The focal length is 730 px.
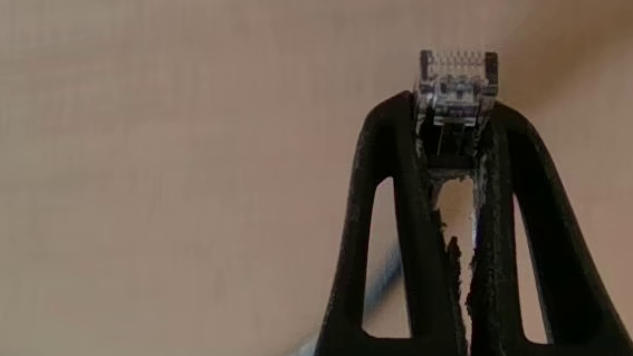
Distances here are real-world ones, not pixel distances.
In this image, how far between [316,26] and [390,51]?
1.7 cm

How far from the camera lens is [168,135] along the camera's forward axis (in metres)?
0.174

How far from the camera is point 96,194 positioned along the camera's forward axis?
0.187m

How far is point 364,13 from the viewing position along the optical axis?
0.145m

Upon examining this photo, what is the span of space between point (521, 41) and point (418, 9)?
2.4 centimetres

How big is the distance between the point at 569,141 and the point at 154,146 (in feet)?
0.327

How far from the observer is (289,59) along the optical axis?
15.6 cm

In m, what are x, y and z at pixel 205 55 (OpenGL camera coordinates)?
(-0.023, 0.026, -0.156)

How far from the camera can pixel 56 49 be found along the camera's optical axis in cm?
15.6

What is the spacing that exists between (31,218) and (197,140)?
2.08 inches

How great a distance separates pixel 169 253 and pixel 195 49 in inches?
2.47

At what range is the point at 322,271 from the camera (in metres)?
0.194

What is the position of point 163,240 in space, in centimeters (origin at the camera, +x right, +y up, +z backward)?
(-3.9, -1.6, -19.2)

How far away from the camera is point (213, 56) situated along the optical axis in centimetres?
15.6

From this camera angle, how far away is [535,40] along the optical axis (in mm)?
148

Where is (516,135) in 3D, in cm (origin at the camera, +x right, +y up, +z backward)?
(3.3, 0.7, -11.7)

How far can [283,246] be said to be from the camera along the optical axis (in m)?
0.190
